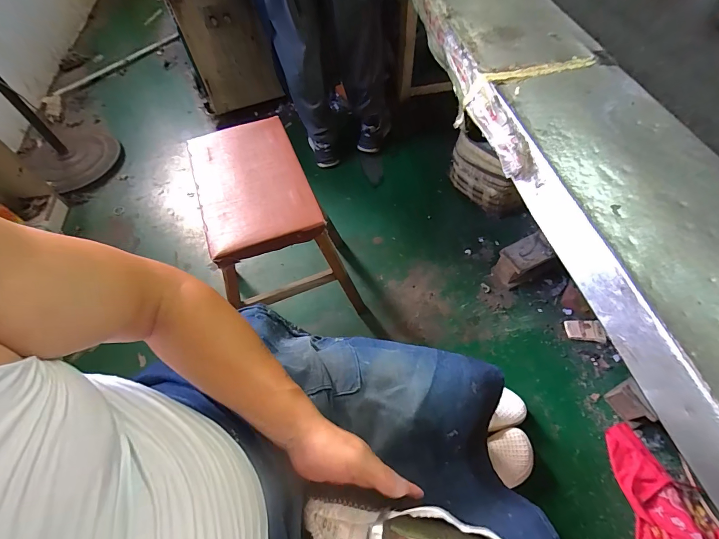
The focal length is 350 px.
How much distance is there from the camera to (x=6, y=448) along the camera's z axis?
0.176 meters

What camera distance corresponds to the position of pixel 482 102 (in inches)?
22.93

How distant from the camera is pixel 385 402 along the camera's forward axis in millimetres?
456

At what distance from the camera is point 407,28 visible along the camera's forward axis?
1492 millimetres

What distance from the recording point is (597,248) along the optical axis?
40.3 centimetres

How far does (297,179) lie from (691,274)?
0.645 meters

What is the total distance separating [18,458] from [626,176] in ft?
2.072

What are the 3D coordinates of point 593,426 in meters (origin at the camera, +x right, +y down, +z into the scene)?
(0.623, 0.418, 0.926)

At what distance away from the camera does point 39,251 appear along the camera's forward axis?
234 mm

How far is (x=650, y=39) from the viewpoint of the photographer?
0.735m

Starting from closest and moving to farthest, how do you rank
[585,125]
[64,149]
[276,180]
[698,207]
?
1. [698,207]
2. [585,125]
3. [276,180]
4. [64,149]

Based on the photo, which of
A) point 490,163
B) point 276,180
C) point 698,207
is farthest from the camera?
point 490,163

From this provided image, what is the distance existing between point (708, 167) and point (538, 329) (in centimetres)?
70.1

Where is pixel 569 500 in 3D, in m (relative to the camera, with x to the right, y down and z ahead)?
(0.504, 0.555, 0.839)

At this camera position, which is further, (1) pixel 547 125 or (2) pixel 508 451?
(2) pixel 508 451

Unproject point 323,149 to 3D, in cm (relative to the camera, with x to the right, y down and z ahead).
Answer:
(-15.1, -50.0, 145.7)

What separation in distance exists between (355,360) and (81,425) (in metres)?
0.320

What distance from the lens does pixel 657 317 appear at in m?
0.345

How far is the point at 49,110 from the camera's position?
1.914m

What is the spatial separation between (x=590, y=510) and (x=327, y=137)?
144.1cm

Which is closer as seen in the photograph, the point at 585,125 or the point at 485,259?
the point at 585,125

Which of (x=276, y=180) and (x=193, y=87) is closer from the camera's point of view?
(x=276, y=180)

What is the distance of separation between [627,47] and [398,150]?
0.877 metres
